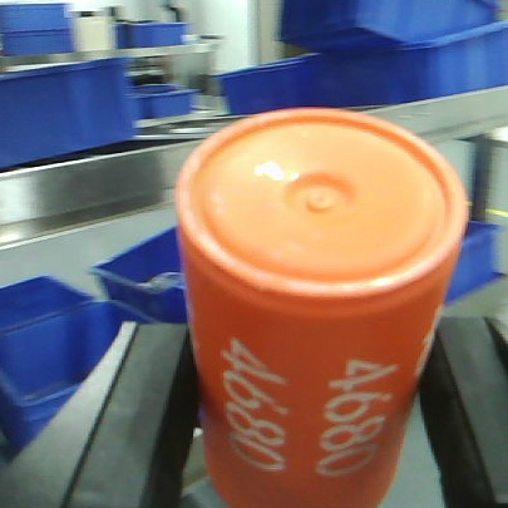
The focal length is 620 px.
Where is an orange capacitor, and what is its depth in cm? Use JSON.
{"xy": [320, 290], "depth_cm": 8.0}
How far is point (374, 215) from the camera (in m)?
0.09
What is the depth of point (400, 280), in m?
0.08
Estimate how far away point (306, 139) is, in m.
0.10
